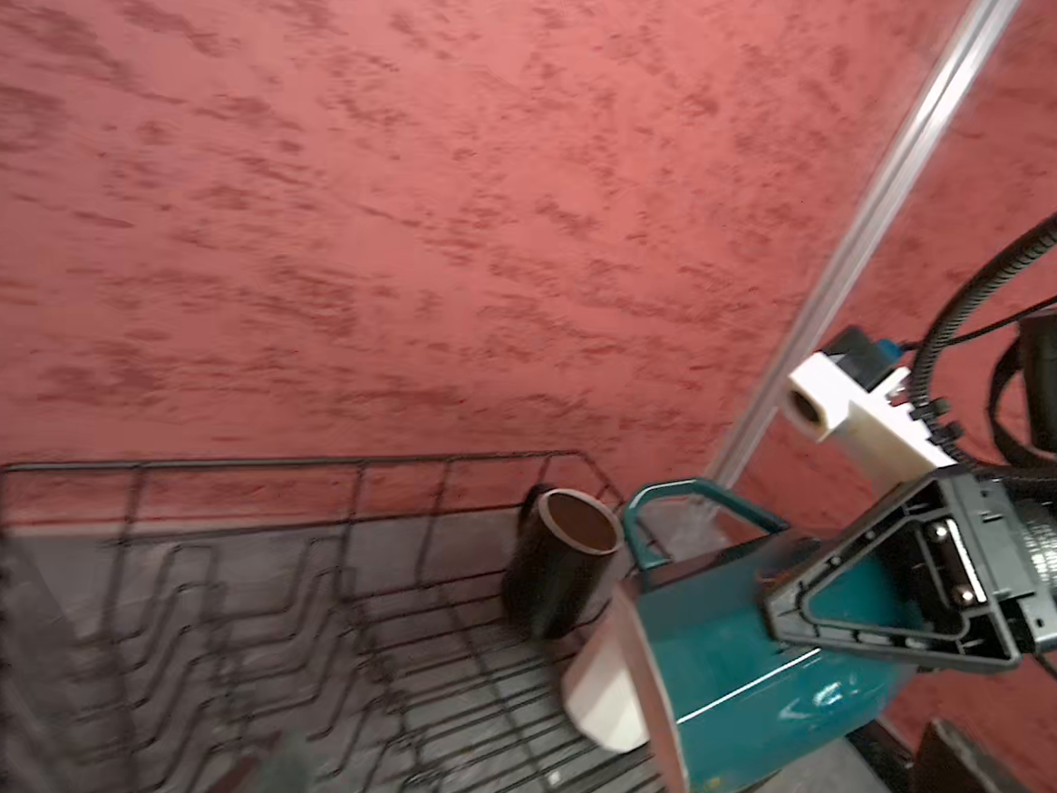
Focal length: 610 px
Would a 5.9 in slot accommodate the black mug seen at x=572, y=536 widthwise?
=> yes
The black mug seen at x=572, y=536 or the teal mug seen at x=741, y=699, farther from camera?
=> the black mug
